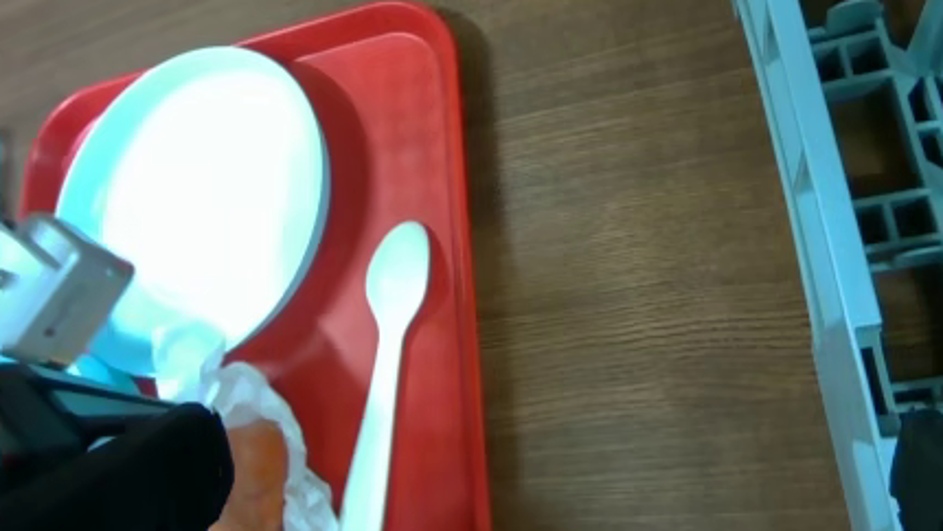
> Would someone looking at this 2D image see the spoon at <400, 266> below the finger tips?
No.
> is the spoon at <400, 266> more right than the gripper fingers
no
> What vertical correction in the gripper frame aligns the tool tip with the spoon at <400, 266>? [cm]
Move 11.1 cm down.
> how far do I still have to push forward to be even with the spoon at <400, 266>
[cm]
22.5 cm in the pointing direction.
